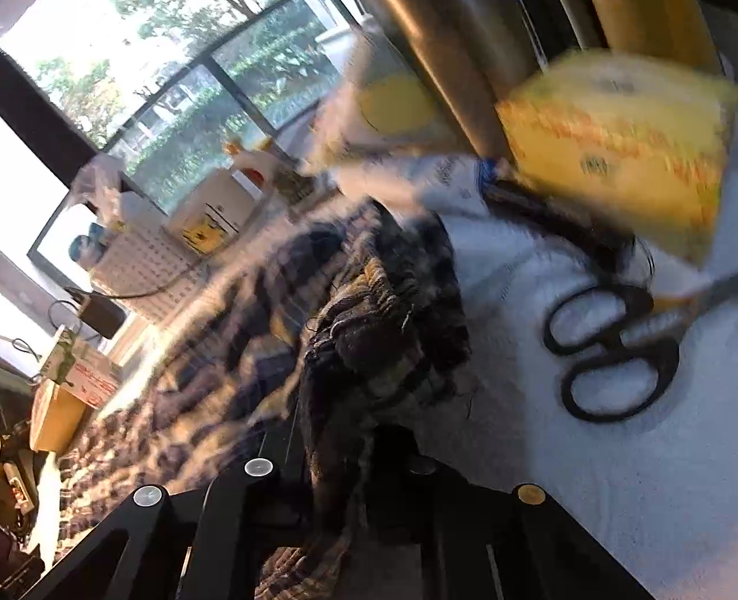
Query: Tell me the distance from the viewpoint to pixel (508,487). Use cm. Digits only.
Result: 10.5
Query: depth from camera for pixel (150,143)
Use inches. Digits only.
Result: 57.7
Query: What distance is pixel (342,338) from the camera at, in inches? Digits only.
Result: 3.7
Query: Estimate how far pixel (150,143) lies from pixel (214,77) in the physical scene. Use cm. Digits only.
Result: 48.2
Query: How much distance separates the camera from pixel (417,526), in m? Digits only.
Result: 0.068
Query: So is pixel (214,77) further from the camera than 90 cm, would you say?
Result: yes
